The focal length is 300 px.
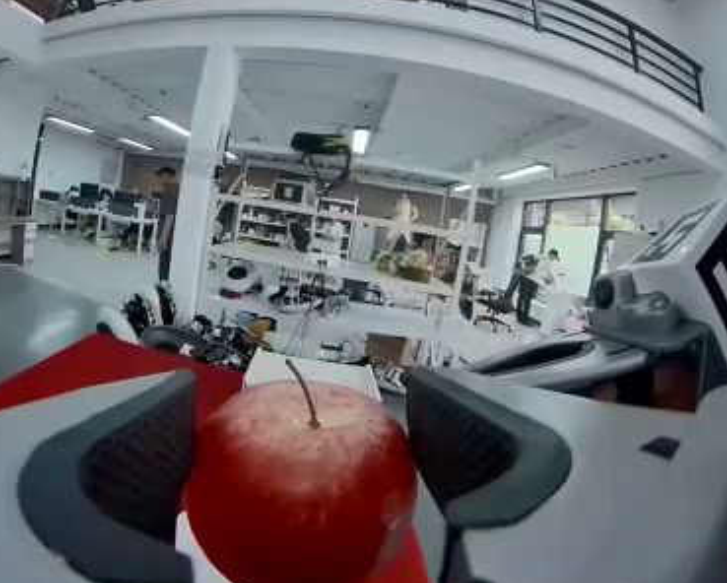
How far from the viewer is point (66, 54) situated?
1.40 metres

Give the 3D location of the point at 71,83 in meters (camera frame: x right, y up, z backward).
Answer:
(-4.134, 2.842, -2.297)

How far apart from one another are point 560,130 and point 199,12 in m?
3.83

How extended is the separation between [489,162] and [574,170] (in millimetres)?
1656

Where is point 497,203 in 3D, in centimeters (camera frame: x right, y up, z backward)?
(295.5, 178.7, -619.2)

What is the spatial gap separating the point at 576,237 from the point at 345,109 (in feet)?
15.70

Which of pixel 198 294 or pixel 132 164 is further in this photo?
pixel 132 164

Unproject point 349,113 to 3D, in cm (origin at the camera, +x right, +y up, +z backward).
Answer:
(-11.4, 238.6, -355.7)

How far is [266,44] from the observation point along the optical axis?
1.65 meters

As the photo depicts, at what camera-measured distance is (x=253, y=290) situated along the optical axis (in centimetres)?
249.7

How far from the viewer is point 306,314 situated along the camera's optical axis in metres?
2.19

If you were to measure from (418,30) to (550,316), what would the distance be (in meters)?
5.22

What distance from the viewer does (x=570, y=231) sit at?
5.28m

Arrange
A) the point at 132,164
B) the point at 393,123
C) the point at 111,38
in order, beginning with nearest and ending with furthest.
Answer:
the point at 111,38, the point at 393,123, the point at 132,164

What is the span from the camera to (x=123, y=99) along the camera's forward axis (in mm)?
3028

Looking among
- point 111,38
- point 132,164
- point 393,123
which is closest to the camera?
point 111,38

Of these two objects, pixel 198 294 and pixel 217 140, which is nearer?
pixel 217 140

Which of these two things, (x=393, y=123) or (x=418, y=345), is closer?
(x=418, y=345)

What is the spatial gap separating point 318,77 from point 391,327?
2.64m

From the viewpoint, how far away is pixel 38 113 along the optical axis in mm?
2156

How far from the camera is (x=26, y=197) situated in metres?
2.49

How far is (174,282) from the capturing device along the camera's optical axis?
2049 millimetres

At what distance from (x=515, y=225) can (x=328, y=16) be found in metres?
5.58
